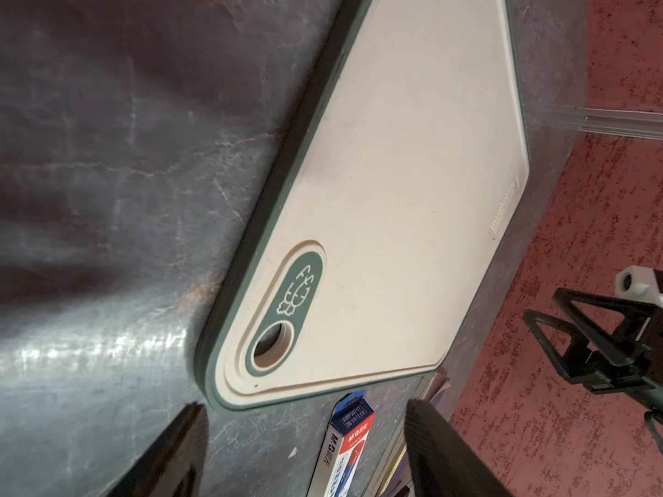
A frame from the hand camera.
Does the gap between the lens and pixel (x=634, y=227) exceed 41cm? Yes
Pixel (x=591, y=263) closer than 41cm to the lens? No
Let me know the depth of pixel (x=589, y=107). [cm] 65.6
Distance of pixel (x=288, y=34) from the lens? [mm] 113
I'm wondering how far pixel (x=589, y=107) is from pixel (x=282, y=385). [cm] 79.5
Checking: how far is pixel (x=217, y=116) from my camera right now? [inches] 4.1
